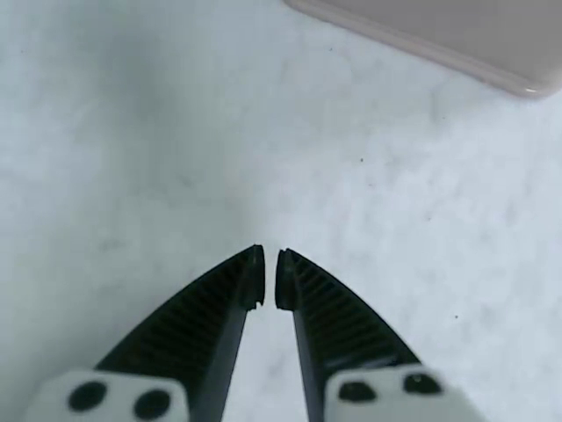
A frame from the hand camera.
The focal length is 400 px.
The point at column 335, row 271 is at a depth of 6.9 inches.
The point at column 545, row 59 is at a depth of 6.2 inches.
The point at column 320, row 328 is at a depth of 3.8 inches.
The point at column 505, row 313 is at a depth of 6.6 inches.
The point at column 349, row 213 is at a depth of 7.0 inches.
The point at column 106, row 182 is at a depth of 7.3 inches.
